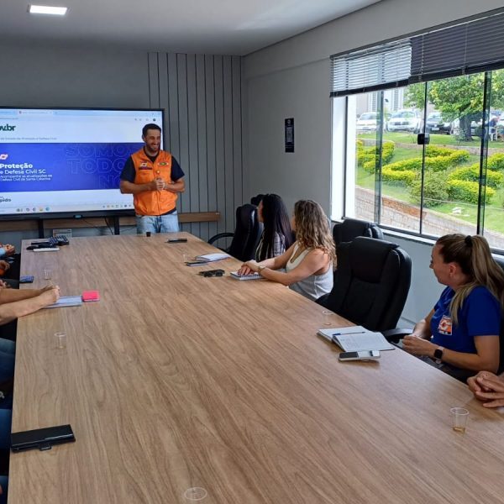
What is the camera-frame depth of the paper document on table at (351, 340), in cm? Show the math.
Opposite edges: (317, 331), (394, 347)
Real span parallel to the image plane ≈ 32.5 cm
Apparent span = √((394 − 317)² + (347 − 331)²) = 79 px
Focal length ≈ 600 px
Depth = focal length × real span / apparent span = 600 × 32.5 / 79 = 246.8 cm
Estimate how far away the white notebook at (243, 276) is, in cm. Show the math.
Opposite edges: (230, 275), (260, 277)
Real span parallel to the image plane ≈ 19.6 cm
Apparent span = √((260 − 230)² + (277 − 275)²) = 30 px
Depth = focal length × real span / apparent span = 600 × 19.6 / 30 = 392.0 cm
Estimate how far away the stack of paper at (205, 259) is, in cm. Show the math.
Opposite edges: (185, 263), (229, 255)
Real span parallel to the image plane ≈ 33.2 cm
Apparent span = √((229 − 185)² + (263 − 255)²) = 45 px
Depth = focal length × real span / apparent span = 600 × 33.2 / 45 = 442.7 cm
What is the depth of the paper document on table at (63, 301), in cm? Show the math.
Opposite edges: (48, 306), (82, 303)
Real span parallel to the image plane ≈ 18.8 cm
Apparent span = √((82 − 48)² + (306 − 303)²) = 34 px
Depth = focal length × real span / apparent span = 600 × 18.8 / 34 = 331.8 cm
